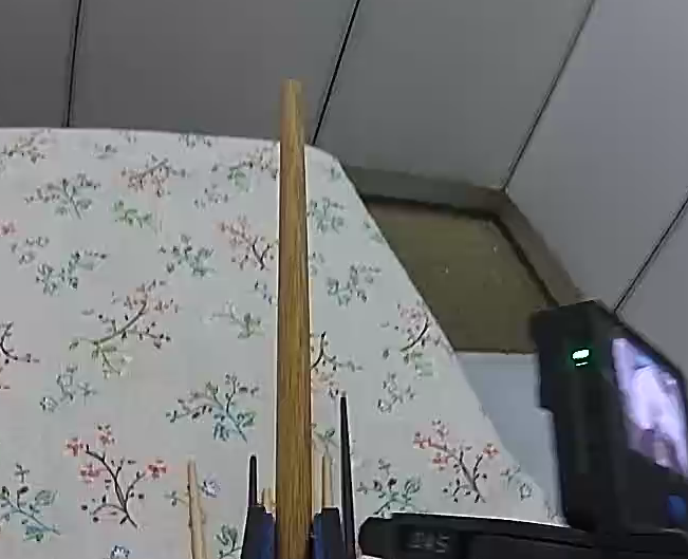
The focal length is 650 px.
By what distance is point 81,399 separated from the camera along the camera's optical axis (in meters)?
0.335

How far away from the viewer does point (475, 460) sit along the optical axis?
0.384 metres

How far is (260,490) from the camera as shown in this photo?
0.326 metres

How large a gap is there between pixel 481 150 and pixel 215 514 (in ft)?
3.294

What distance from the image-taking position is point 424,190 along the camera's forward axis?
1.220 m

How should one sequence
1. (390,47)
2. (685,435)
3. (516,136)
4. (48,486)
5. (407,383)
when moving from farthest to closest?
1. (516,136)
2. (390,47)
3. (407,383)
4. (48,486)
5. (685,435)

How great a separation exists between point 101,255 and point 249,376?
5.48 inches

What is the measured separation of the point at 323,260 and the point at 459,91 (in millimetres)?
708

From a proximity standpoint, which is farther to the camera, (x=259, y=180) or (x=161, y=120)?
(x=161, y=120)

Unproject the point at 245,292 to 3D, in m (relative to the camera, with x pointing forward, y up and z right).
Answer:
(0.442, -0.008, -0.067)

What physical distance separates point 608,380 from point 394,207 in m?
1.047

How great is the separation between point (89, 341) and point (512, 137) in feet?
3.240

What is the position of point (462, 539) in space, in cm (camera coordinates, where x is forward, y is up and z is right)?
(18.8, -7.9, 3.8)

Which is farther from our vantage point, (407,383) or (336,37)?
(336,37)

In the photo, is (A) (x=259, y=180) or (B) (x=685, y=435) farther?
(A) (x=259, y=180)

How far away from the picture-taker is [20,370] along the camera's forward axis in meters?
0.336

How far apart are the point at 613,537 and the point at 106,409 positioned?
270mm

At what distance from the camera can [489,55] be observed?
1.053m

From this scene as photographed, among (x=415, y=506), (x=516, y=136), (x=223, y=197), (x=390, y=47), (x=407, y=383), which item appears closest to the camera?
(x=415, y=506)

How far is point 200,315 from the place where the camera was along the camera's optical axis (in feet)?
1.349

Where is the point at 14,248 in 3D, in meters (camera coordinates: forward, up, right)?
(0.405, 0.026, -0.223)

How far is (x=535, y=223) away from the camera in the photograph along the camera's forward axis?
46.49 inches

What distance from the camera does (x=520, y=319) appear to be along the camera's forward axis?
109.0cm
